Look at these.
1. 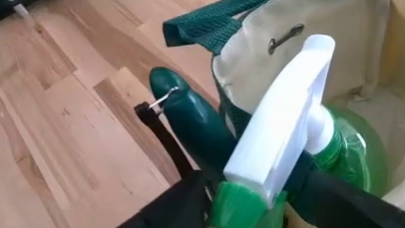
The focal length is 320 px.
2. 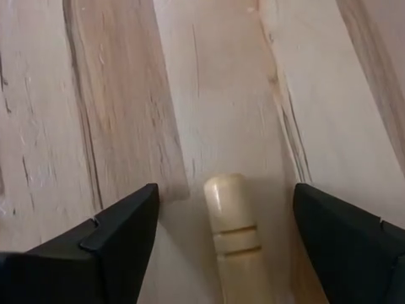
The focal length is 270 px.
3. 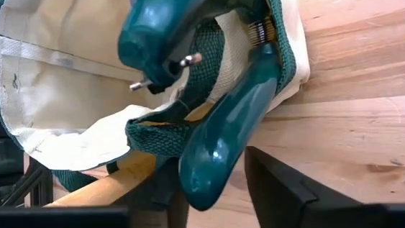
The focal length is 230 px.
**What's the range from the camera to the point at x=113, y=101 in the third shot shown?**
23.1 centimetres

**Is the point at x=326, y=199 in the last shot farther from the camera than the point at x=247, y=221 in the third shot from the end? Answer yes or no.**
no

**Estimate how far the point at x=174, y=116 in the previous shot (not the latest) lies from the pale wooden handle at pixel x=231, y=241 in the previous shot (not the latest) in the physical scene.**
5.3 centimetres

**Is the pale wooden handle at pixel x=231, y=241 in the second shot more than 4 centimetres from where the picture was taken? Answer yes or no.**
yes

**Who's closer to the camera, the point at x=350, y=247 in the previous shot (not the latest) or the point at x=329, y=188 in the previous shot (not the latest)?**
the point at x=350, y=247 in the previous shot (not the latest)

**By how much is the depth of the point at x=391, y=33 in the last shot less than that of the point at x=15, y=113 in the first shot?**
23.2 centimetres

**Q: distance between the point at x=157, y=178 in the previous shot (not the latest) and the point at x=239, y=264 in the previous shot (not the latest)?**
4.3 centimetres

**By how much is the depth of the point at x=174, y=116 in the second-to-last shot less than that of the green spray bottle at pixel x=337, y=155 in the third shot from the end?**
3.2 centimetres

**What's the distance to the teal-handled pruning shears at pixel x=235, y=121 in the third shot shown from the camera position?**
7.4 centimetres

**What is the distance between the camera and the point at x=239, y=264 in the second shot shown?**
9.1 centimetres

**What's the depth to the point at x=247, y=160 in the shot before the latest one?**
10.7 centimetres

